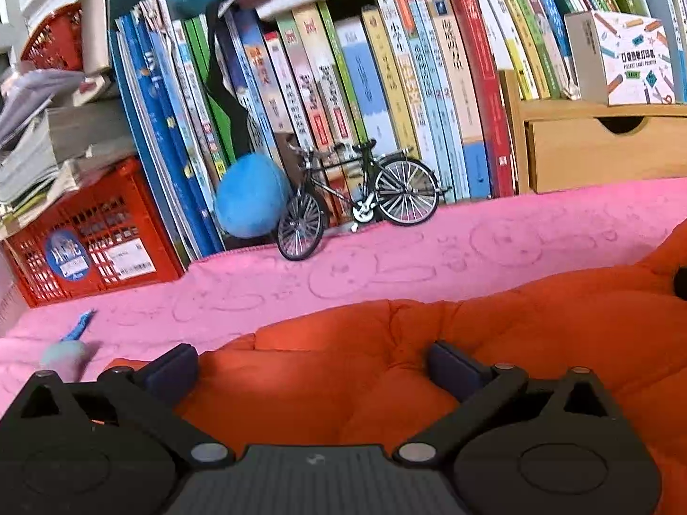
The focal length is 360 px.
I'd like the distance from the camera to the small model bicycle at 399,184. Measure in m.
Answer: 0.321 m
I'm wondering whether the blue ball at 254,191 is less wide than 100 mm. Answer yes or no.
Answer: yes
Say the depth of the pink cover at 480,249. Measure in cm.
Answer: 25.2 cm
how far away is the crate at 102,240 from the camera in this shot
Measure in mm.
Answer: 368 mm
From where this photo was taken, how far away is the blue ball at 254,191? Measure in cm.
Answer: 29.9 cm
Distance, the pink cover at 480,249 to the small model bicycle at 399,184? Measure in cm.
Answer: 10.6 cm
